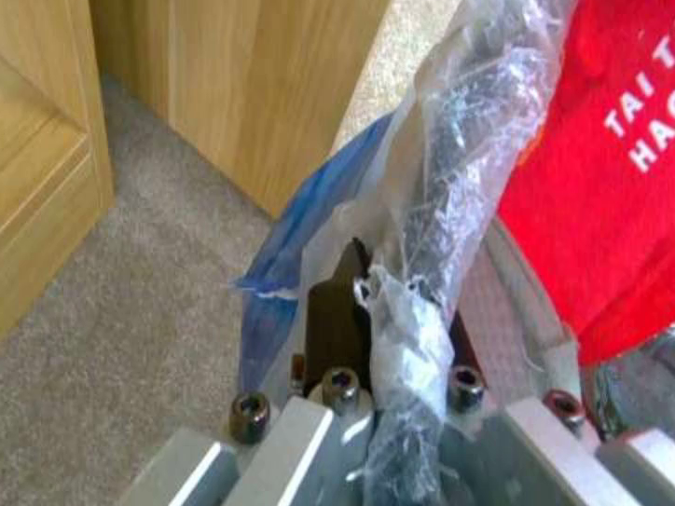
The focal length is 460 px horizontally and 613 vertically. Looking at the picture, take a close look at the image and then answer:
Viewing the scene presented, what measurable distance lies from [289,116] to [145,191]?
0.493 ft

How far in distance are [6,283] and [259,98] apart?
0.678 ft

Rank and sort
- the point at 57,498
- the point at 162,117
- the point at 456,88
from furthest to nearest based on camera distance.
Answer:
the point at 162,117 → the point at 57,498 → the point at 456,88

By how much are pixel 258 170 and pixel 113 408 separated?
0.615 feet

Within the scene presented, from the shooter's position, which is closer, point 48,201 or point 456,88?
point 456,88

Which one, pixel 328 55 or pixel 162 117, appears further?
pixel 162 117

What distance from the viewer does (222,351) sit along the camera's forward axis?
0.39 meters

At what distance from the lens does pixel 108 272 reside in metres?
0.37

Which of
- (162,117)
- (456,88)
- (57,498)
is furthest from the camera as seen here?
(162,117)

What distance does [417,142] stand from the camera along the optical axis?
0.450ft

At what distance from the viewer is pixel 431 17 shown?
0.68 m

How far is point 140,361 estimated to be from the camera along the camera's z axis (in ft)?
1.18

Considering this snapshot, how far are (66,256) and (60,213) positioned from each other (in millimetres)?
38

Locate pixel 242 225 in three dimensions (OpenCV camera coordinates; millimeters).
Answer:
(-89, -19, 427)

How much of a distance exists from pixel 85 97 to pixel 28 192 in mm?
63

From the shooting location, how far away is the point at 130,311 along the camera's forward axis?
37.0cm

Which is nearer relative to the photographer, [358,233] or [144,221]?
[358,233]

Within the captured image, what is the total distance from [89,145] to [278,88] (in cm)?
14.6

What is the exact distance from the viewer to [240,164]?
410mm

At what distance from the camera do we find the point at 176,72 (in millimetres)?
385

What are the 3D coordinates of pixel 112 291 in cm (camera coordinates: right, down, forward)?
(-18.5, 2.4, 36.9)

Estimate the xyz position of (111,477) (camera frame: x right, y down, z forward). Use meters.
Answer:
(-0.167, 0.125, 0.326)

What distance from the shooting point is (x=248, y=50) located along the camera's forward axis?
335mm
